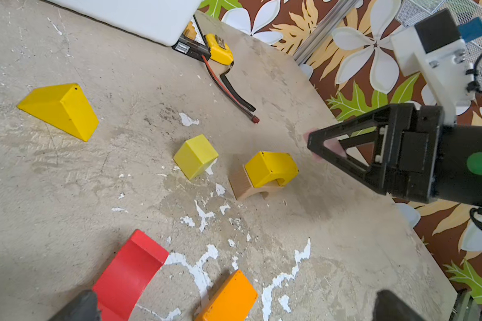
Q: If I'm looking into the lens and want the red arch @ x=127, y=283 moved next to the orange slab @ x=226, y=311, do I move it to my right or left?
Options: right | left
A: left
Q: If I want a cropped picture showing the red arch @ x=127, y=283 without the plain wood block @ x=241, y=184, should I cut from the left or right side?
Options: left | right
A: right
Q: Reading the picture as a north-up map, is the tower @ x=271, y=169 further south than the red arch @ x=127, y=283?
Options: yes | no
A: no
